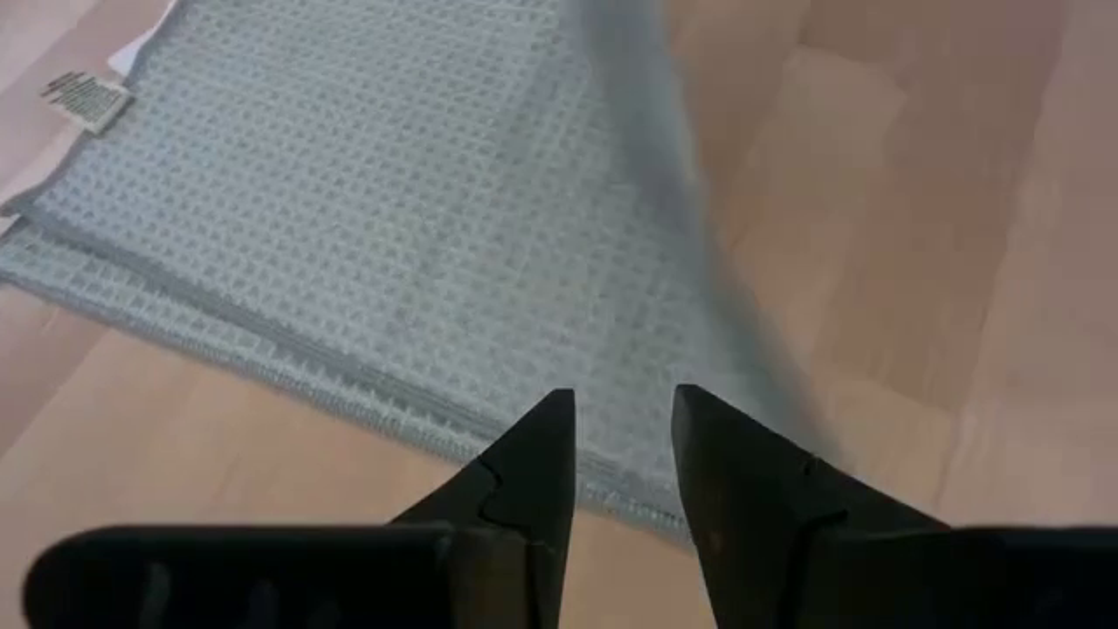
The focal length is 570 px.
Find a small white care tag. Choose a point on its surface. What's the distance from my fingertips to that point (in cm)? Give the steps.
Where the fingertips would meet: at (616, 418), depth ~ 11.0 cm
Small white care tag: at (86, 100), depth ~ 26.3 cm
Ahead = object depth - fingertip depth = 26.3 - 11.0 = 15.3 cm
Right of the fingertips ~ -23.4 cm
Down from the fingertips ~ -12.2 cm
Total distance = sqrt(ahead**2 + right**2 + down**2) = sqrt(15.3**2 + (-23.4)**2 + (-12.2)**2) = 30.5 cm
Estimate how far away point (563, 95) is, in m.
0.242
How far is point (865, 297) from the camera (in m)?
0.196
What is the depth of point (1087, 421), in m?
0.174
